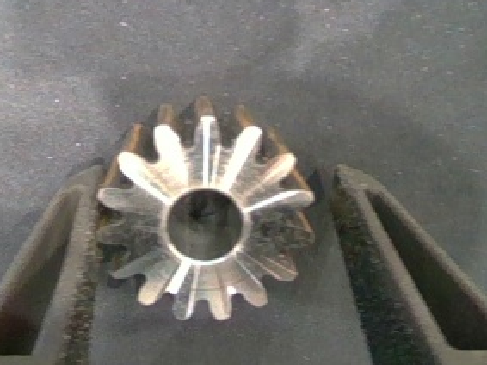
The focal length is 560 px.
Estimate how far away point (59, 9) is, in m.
0.12
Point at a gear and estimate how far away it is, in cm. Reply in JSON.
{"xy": [205, 224], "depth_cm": 11.1}
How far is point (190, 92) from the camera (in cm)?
12.3
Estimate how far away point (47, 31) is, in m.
0.12
